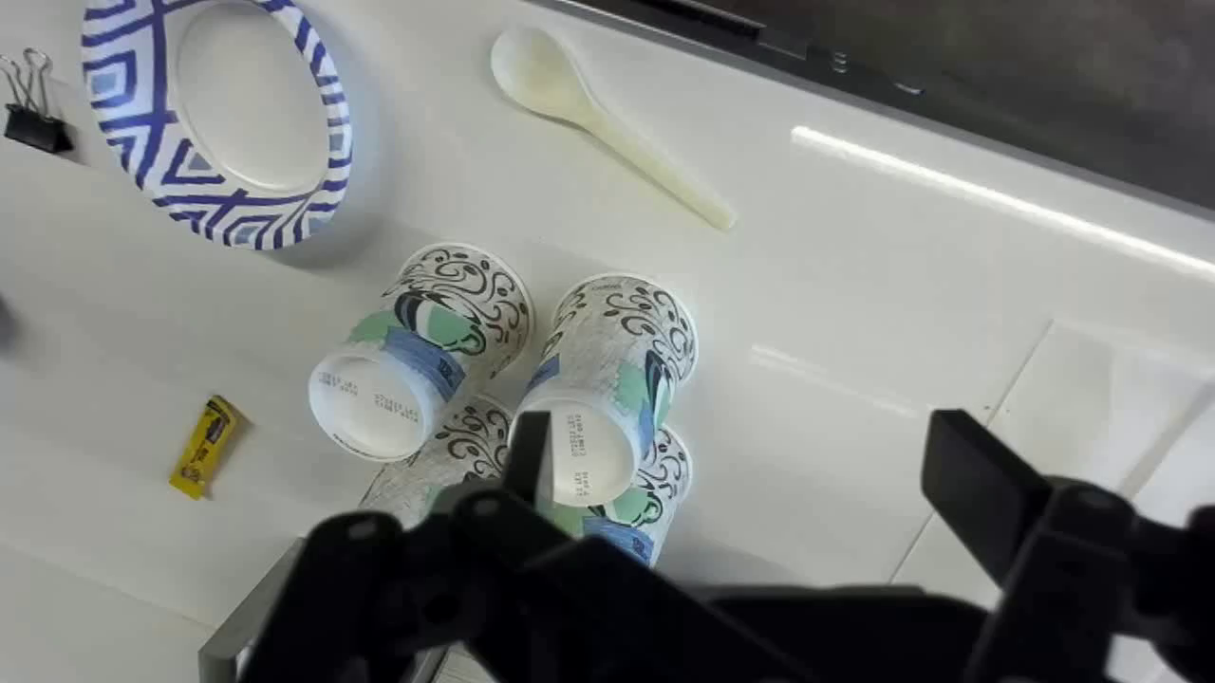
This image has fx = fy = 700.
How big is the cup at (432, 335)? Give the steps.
Actual span ≈ 13.2 cm
Opposite edges: (329, 433), (506, 266)
Span in pixels = sqrt((506 - 329)^2 + (433 - 266)^2) = 243 px
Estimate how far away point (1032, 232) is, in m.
0.336
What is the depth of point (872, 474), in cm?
41.8
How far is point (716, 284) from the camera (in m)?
0.383
